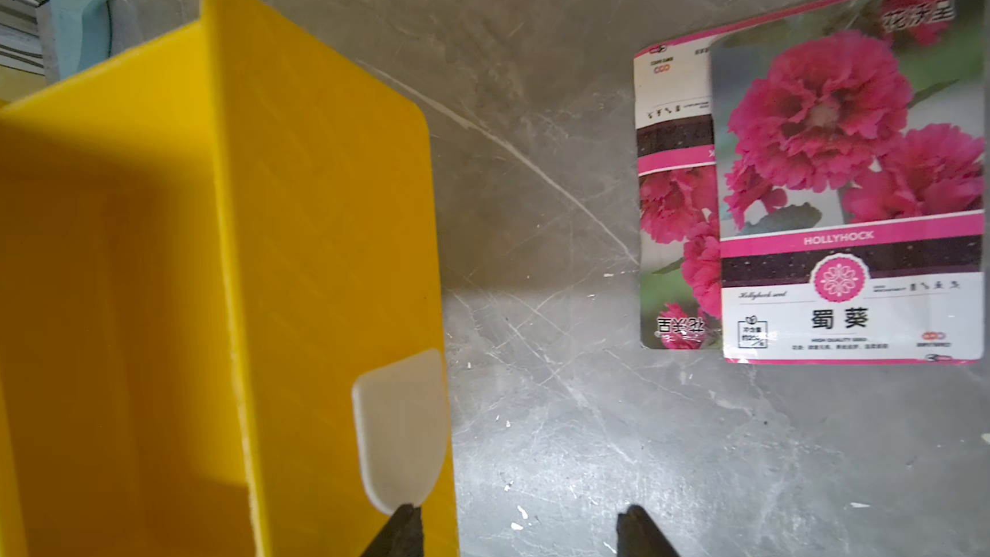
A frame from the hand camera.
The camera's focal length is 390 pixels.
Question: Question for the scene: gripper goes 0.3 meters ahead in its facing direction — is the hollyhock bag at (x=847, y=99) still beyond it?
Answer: no

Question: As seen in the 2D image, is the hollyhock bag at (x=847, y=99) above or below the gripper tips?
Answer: above

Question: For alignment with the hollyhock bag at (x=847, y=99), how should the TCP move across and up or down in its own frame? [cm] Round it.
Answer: 17 centimeters right, 9 centimeters up

